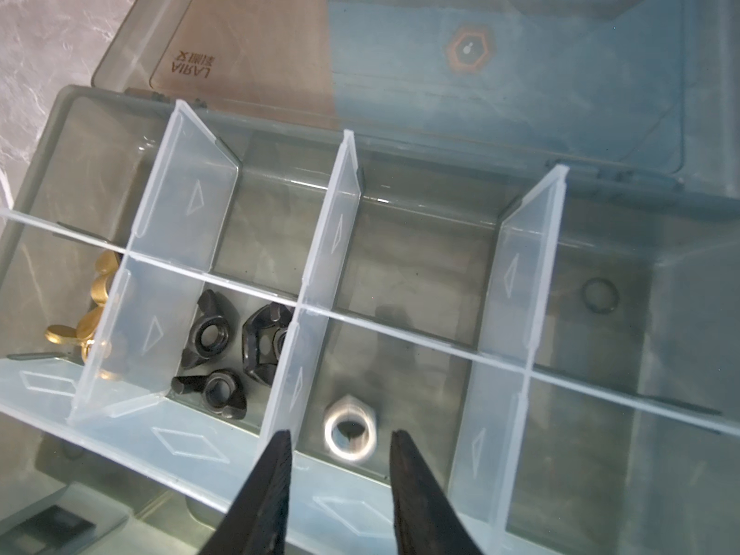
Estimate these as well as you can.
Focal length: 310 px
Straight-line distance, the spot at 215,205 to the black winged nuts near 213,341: 67 millimeters.
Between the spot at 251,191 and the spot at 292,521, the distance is 146 millimeters.
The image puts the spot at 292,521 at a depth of 99 millimeters.
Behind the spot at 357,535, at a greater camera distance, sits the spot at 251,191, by 68 millimeters.
